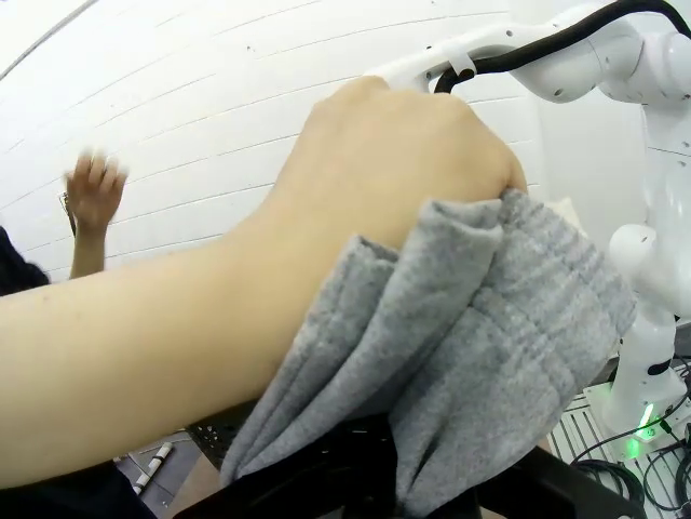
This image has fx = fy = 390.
Depth to pixel (16, 187), please. [feet]
7
Tell me how far into the scene pixel (98, 130) sits, measured from the camera. [feet]
6
Distance from camera: which is greater, pixel (598, 469) or pixel (149, 211)?
pixel (149, 211)
Which is more close to camera, pixel (288, 49) or pixel (656, 288)?
pixel (656, 288)
what's the real distance pixel (174, 164) to pixel (98, 130)
[feet]
2
Estimate the camera's range to pixel (174, 164). [feet]
6
Compute the norm of the vector from pixel (149, 211) to pixel (16, 187). [feet]
4
Calculate the distance from pixel (288, 49) to pixel (598, 469). [feet]
6
